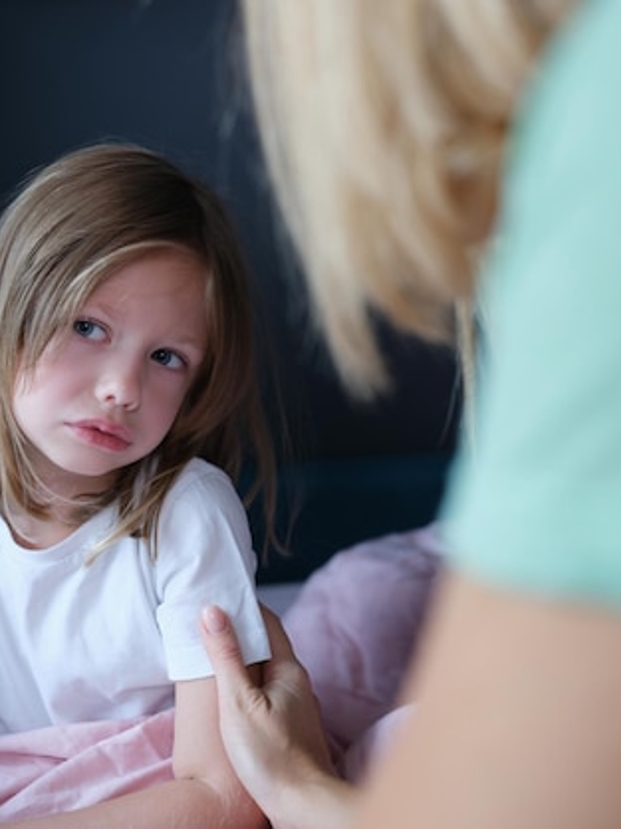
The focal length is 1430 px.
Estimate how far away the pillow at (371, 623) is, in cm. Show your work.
Opposite edges: (414, 530), (343, 749)
Actual size ≈ 25.2 cm
Apparent size = √((414 − 343)² + (749 − 530)²) = 230 px
Depth = focal length × actual size ÷ apparent size = 1430 × 25.2 ÷ 230 = 156.7 cm
